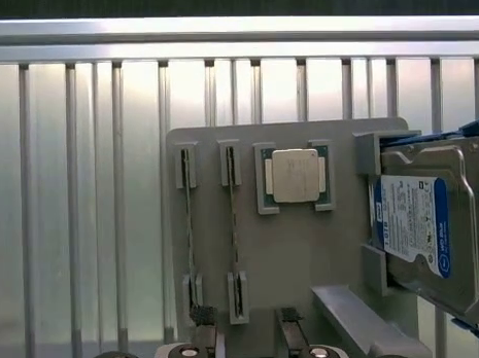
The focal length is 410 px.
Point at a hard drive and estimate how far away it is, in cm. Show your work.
Pixel: (451, 240)
Edges: (444, 138), (455, 317)
Size in the image = √((455 − 444)² + (317 − 138)²) = 179 px
Actual size ≈ 10.1 cm
Depth = focal length × actual size ÷ size in the image = 410 × 10.1 ÷ 179 = 23.1 cm
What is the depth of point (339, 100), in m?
0.354
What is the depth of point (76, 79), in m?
0.349
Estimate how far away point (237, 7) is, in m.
1.222
